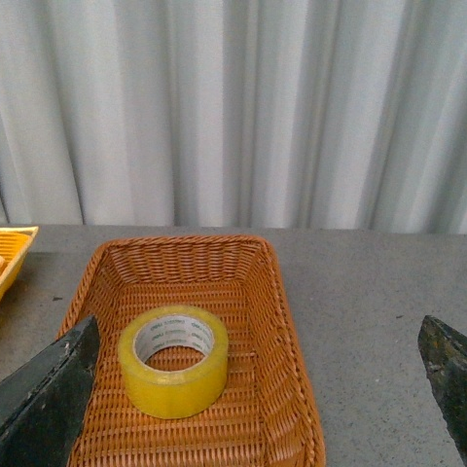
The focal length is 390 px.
[request] I'm curious how wide the tape at (173, 375) is.
[reply] 10.0 cm.
[request] Give me the depth of the basket at (269, 321).
[reply] 43.0 cm.
[request] i need the depth for the tape at (173, 375)
[reply] 34.5 cm.
